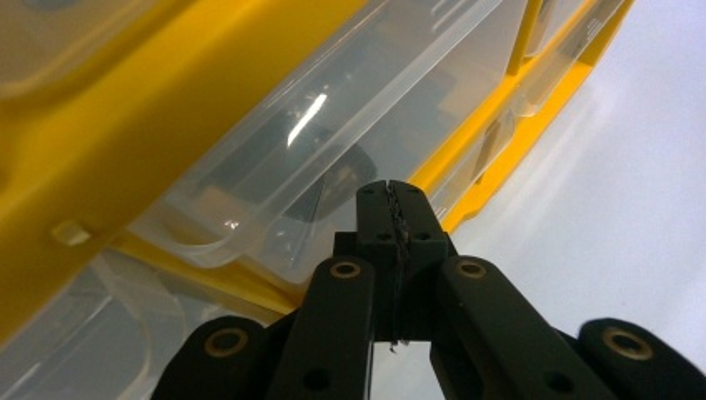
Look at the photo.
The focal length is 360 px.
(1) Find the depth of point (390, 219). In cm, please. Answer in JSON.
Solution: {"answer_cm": 9.0}
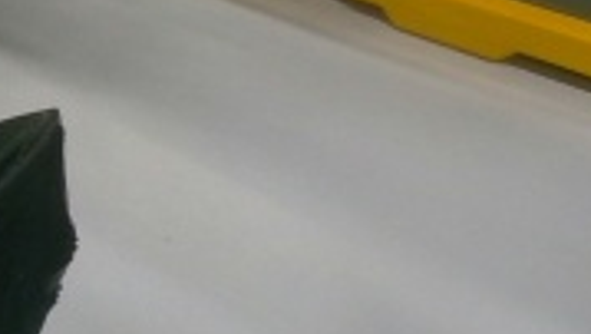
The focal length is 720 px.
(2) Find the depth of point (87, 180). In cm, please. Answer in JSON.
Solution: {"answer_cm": 24.3}
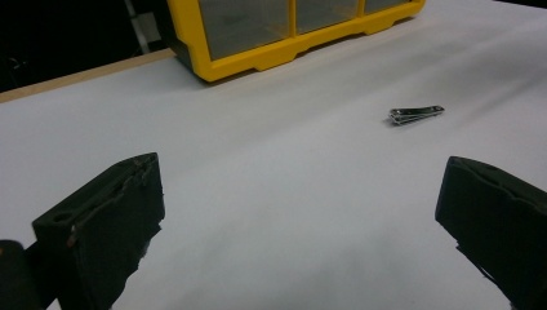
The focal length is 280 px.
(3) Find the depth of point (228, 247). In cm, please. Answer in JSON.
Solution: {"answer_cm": 17.3}
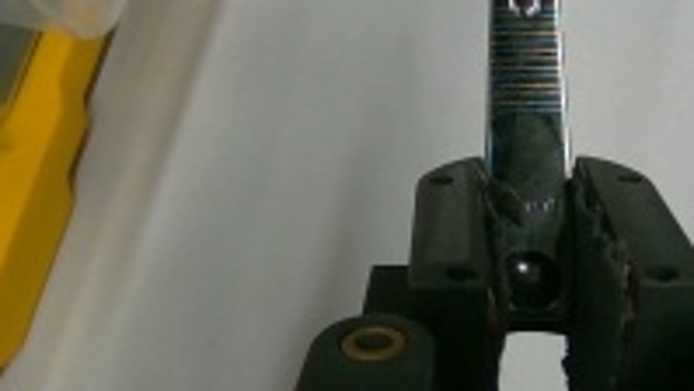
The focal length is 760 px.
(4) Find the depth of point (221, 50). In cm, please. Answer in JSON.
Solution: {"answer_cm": 26.2}
